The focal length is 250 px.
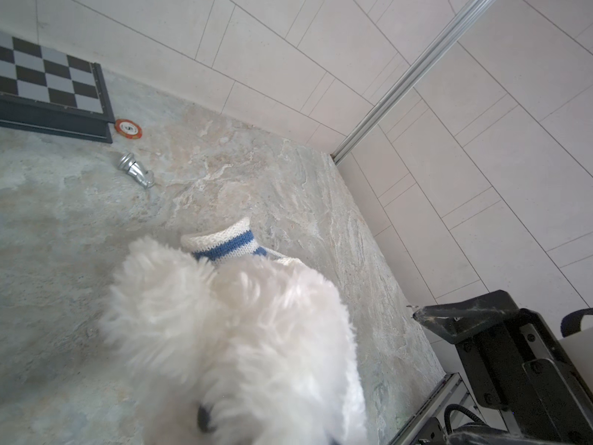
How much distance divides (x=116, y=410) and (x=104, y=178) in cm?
27.6

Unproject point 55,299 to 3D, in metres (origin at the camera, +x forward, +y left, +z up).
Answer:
(0.242, 0.249, -0.074)

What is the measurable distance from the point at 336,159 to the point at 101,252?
0.801 meters

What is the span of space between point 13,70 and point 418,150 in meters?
0.852

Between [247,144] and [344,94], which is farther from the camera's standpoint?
[344,94]

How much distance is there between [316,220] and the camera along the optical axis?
2.063 ft

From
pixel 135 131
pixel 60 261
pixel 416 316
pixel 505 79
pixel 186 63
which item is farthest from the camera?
pixel 505 79

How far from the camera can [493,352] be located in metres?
0.219

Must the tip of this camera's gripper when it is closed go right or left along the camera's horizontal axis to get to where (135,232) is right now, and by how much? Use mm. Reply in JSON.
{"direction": "left", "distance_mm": 217}

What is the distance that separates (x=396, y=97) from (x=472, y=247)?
1.561ft

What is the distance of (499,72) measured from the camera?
647 millimetres

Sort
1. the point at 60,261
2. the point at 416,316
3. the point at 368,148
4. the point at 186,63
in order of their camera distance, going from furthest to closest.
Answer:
the point at 368,148 > the point at 186,63 > the point at 60,261 > the point at 416,316

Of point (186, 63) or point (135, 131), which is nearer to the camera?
point (135, 131)

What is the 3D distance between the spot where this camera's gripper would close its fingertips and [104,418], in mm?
247

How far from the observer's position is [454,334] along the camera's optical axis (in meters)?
0.225

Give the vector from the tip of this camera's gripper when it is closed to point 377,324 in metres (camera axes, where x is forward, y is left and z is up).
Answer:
(0.467, -0.185, -0.161)

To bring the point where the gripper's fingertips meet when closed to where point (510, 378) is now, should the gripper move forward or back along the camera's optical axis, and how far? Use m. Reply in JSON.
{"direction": "forward", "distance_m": 0.113}

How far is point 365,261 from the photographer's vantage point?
2.202ft

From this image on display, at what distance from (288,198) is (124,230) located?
353mm

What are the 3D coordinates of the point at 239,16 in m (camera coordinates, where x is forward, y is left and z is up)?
(0.508, 0.114, 0.377)

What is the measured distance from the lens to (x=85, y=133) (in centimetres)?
35.6

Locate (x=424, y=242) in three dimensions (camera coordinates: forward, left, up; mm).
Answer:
(740, -373, -58)

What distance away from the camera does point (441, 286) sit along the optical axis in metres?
0.703

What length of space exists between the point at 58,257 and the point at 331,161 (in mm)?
777

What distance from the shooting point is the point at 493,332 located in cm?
22.4

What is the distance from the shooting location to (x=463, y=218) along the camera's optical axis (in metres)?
0.679
